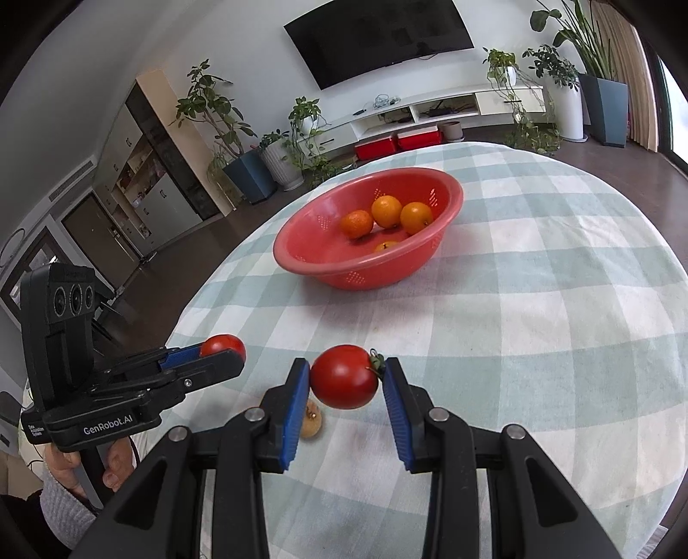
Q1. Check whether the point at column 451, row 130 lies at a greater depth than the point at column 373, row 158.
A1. No

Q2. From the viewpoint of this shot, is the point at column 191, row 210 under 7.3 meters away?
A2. Yes

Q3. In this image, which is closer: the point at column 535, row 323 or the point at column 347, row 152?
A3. The point at column 535, row 323

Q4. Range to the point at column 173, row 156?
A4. 2.38 meters

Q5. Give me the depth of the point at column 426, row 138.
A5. 1.73 meters

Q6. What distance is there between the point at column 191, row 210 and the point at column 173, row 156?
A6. 0.85 meters

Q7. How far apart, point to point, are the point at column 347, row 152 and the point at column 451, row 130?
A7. 0.98 meters

